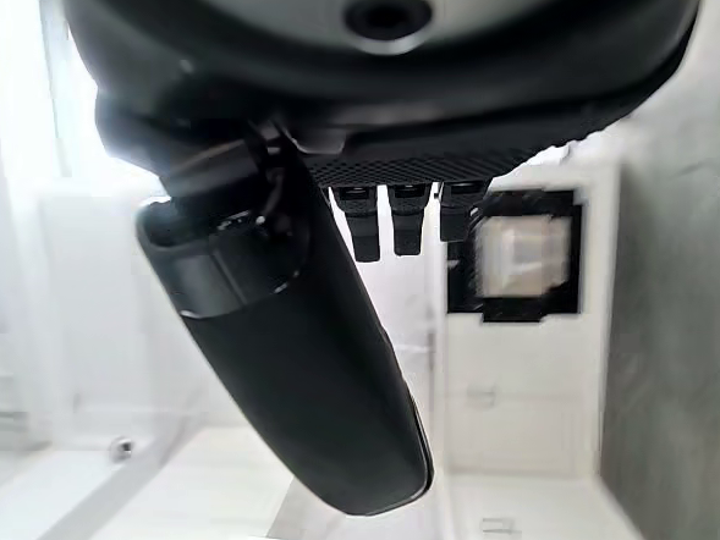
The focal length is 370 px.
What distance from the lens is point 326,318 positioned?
0.066 meters

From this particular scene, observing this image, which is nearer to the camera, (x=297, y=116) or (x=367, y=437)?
(x=297, y=116)

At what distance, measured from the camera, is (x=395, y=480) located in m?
0.086

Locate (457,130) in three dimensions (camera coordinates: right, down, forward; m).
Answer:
(0.015, -0.022, 0.059)

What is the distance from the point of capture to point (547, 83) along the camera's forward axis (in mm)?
49

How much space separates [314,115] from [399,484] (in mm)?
83

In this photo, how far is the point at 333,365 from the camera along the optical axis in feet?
0.230

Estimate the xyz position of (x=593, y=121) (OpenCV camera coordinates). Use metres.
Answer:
(0.037, -0.023, 0.059)

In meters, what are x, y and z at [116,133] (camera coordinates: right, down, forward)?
(-0.037, -0.021, 0.058)

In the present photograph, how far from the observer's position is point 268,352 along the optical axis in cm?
6.8

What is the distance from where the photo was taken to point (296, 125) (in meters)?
0.057

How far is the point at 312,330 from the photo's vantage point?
66 millimetres

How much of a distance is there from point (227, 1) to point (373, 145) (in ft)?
0.090

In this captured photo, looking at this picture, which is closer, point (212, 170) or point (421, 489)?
point (212, 170)

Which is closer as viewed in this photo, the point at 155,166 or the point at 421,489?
the point at 155,166

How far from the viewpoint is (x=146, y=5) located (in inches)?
1.78

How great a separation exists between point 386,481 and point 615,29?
9.2cm

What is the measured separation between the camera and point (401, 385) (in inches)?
3.36

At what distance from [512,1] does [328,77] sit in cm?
2.4

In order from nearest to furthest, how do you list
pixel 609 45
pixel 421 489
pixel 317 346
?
pixel 609 45, pixel 317 346, pixel 421 489

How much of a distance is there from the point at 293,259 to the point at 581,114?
4.6 centimetres

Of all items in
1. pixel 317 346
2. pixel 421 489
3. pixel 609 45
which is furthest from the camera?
pixel 421 489
